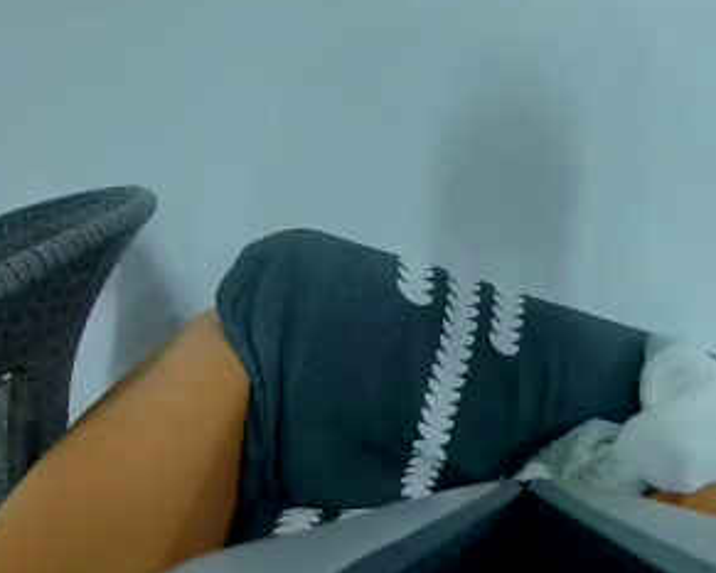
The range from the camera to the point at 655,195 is 44.9cm.
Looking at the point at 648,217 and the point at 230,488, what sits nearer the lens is the point at 230,488.
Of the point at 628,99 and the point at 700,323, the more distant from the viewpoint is the point at 700,323.
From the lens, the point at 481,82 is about 43.3cm away.
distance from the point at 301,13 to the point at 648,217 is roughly 57.1cm
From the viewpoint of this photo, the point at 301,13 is 42.7cm away.
